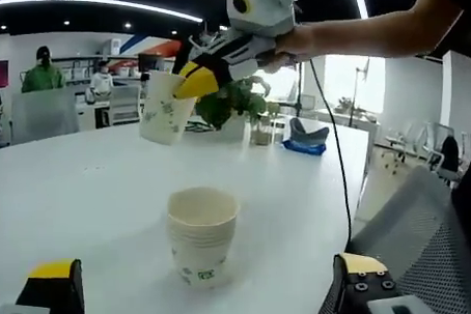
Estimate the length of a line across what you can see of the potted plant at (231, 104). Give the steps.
Actual size ≈ 28.7 cm
Endpoints: (213, 127), (257, 75)
Size in the image = sqrt((257 - 213)^2 + (127 - 75)^2) = 68 px
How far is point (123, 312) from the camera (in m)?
0.18
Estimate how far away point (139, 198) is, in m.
0.43
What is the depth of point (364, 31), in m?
0.22
